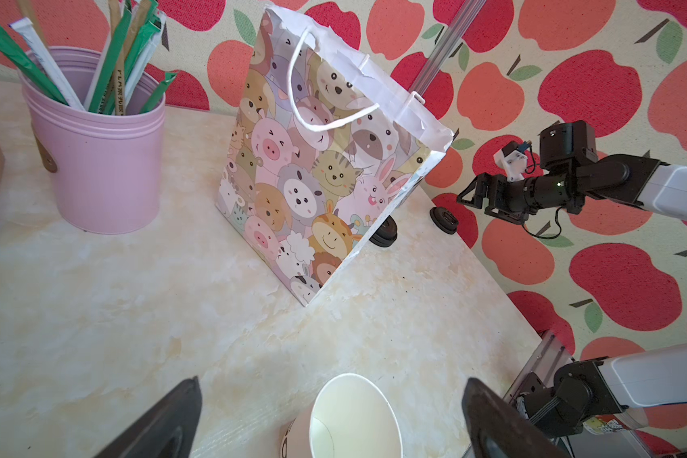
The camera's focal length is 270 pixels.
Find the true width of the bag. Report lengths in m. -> around 0.287 m
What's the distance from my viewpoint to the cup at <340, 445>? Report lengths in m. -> around 0.313 m
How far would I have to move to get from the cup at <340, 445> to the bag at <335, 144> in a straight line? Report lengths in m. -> around 0.316 m
